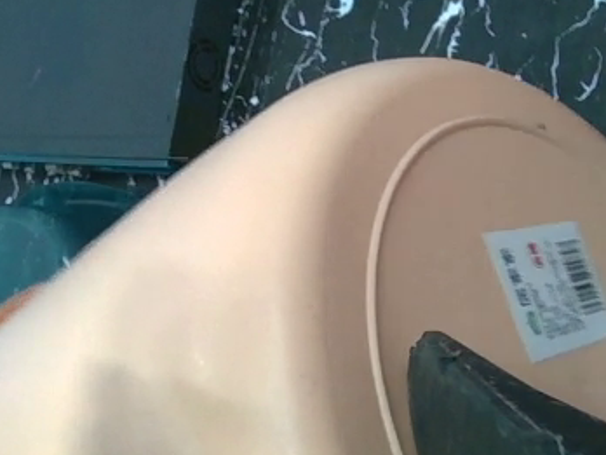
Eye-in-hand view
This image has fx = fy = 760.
Quick check: how far is the surface at (84, 54) from the surface at (495, 61), in inches?
Answer: 13.0
Range to the surface at (378, 51), in inches?
Answer: 19.2
What distance is the surface at (169, 330) from the camera at, in inches?
Answer: 6.2
Tell me how much more distant the surface at (495, 61) is than the surface at (145, 368). Report lengths in inches.
Answer: 11.2
What's the depth of the surface at (410, 436) in this frame, in inches?
Answer: 6.1
